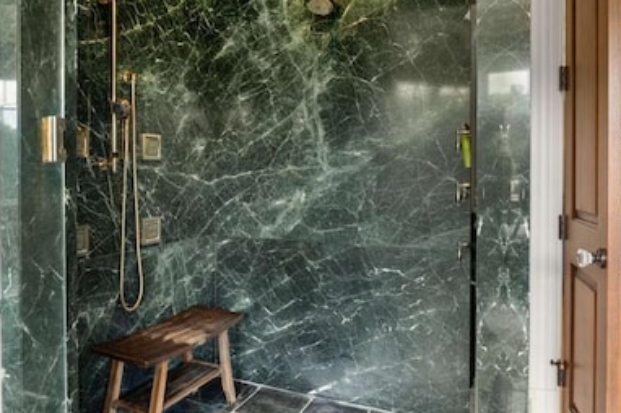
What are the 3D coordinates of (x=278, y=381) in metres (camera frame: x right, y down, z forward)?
(-0.18, 0.96, 2.77)

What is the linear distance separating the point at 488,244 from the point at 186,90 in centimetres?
189

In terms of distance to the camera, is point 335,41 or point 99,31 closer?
point 99,31

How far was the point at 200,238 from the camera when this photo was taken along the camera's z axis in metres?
2.78

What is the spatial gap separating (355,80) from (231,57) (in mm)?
744

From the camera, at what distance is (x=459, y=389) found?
7.86ft

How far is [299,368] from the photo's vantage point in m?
2.71

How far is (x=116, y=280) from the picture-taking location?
2.28 meters

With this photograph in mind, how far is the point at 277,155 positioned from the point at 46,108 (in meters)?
1.56

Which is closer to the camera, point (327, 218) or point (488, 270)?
point (488, 270)

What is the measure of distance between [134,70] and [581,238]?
80.7 inches

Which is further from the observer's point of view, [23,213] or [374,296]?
[374,296]

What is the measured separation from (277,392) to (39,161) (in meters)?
1.97

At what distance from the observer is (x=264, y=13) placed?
2.62m

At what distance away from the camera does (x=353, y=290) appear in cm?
257

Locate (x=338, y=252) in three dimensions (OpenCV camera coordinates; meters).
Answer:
(0.15, 0.24, 2.59)

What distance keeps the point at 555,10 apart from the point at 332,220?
141cm

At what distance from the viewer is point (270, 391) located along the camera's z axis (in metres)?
2.75

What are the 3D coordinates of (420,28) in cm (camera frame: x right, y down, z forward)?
(54, -88, 233)

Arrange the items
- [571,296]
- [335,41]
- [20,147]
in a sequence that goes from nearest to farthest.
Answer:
1. [20,147]
2. [571,296]
3. [335,41]

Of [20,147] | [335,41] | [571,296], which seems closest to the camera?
[20,147]

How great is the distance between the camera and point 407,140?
2417 millimetres

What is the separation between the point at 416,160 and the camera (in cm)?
241
